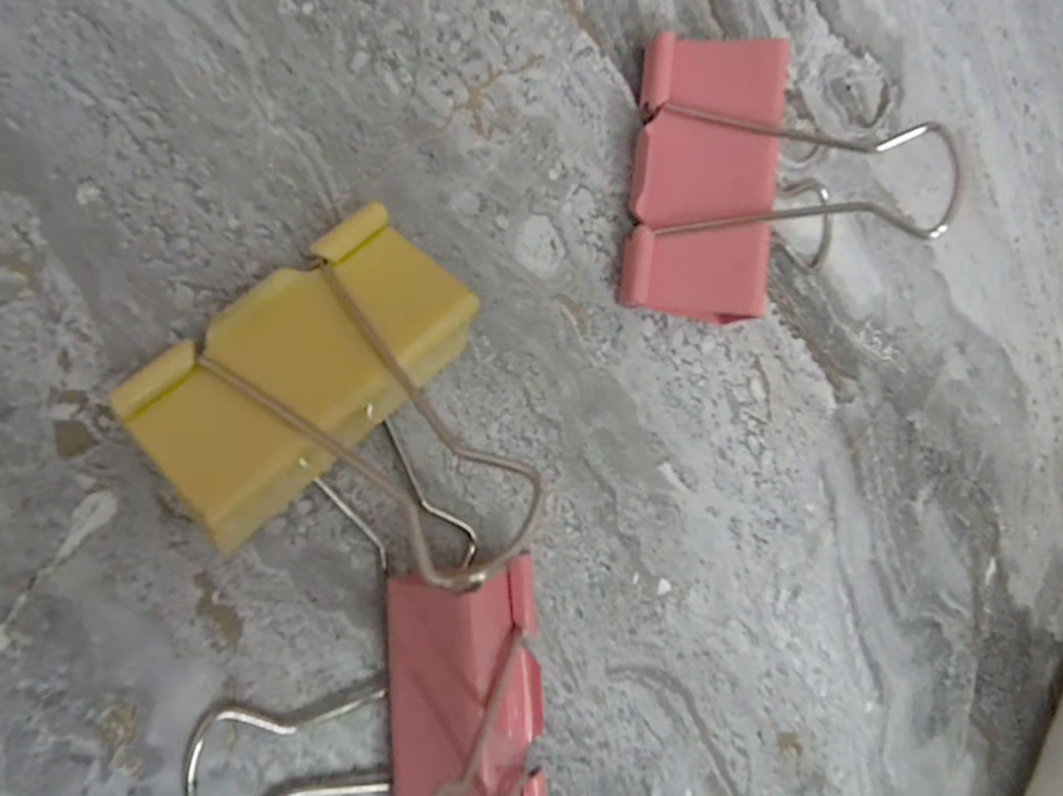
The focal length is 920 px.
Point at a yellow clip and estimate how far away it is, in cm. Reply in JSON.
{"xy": [219, 443], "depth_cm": 12.6}
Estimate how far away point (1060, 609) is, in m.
0.256
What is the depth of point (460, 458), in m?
0.162
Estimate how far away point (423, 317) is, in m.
0.137
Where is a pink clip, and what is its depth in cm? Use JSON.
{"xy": [699, 166], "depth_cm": 17.4}
